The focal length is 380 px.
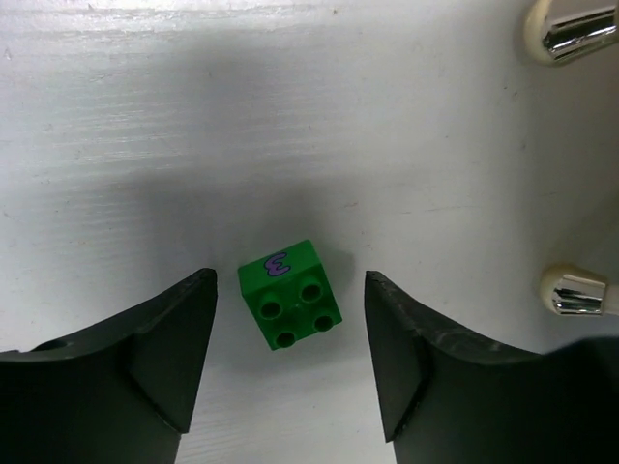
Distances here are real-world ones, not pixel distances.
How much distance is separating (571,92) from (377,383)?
138 mm

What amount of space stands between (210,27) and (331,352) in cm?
14.7

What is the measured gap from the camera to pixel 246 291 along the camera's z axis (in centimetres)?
14.2

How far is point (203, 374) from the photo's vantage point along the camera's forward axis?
0.575 ft

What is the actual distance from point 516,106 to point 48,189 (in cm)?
17.4

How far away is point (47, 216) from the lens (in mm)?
128

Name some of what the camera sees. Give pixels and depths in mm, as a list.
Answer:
- loose green brick (290, 295): 143 mm
- white table (193, 116): 124 mm

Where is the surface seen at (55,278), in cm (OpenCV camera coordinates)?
(-9.1, 1.6, 13.9)

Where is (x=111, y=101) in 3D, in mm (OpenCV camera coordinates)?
(-59, -42, 117)

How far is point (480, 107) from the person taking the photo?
146mm

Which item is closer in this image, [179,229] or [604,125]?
[179,229]

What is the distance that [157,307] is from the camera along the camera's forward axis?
0.101 meters

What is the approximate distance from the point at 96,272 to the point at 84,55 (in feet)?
0.245

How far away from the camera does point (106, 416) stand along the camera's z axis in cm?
6.9

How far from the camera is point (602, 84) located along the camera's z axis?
15.3 cm

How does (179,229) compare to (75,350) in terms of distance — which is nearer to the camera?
(75,350)

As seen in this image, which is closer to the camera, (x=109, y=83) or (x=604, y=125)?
(x=109, y=83)

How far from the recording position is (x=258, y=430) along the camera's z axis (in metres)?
0.201
